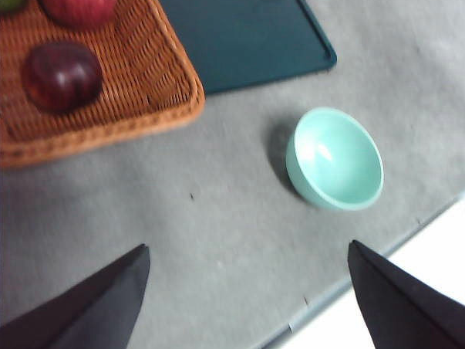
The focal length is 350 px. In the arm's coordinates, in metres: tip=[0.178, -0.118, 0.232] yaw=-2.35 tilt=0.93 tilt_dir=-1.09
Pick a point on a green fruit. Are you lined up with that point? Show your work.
Green fruit: pixel (8, 1)
Spot straight below the gripper: (155, 320)
Error right in the picture ≈ -0.169 m
Error up in the picture ≈ 0.244 m
Picture right, in the arm's axes = (cos(yaw), sin(yaw)) = (cos(-2.35), sin(-2.35)) = (-0.703, -0.711)
Picture up, in the arm's axes = (-sin(yaw), cos(yaw)) = (0.711, -0.703)
Move = error right × picture right + error up × picture up = -0.169 × (-0.703, -0.711) + 0.244 × (0.711, -0.703) = (0.292, -0.051) m
Target = tip + move = (0.178, -0.118) + (0.292, -0.051) = (0.470, -0.169) m
Distance to move = √(0.292² + (-0.051)²) = 0.296 m
Lined up (within 0.02 m)? 0.296 ≥ 0.02, so no
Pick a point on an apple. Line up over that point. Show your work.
Apple: pixel (82, 5)
Spot straight below the gripper: (155, 320)
Error right in the picture ≈ -0.109 m
Error up in the picture ≈ 0.248 m
Picture right, in the arm's axes = (cos(yaw), sin(yaw)) = (cos(-2.35), sin(-2.35)) = (-0.703, -0.711)
Picture up, in the arm's axes = (-sin(yaw), cos(yaw)) = (0.711, -0.703)
Move = error right × picture right + error up × picture up = -0.109 × (-0.703, -0.711) + 0.248 × (0.711, -0.703) = (0.253, -0.097) m
Target = tip + move = (0.178, -0.118) + (0.253, -0.097) = (0.431, -0.215) m
Distance to move = √(0.253² + (-0.097)²) = 0.271 m
Already lined up (within 0.02 m)? 0.271 ≥ 0.02, so no
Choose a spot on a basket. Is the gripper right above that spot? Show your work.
Basket: pixel (153, 90)
Spot straight below the gripper: (155, 320)
Error right in the picture ≈ -0.035 m
Error up in the picture ≈ 0.215 m
Picture right, in the arm's axes = (cos(yaw), sin(yaw)) = (cos(-2.35), sin(-2.35)) = (-0.703, -0.711)
Picture up, in the arm's axes = (-sin(yaw), cos(yaw)) = (0.711, -0.703)
Move = error right × picture right + error up × picture up = -0.035 × (-0.703, -0.711) + 0.215 × (0.711, -0.703) = (0.177, -0.126) m
Target = tip + move = (0.178, -0.118) + (0.177, -0.126) = (0.355, -0.244) m
Distance to move = √(0.177² + (-0.126)²) = 0.217 m
Lined up (within 0.02 m)? 0.217 ≥ 0.02, so no
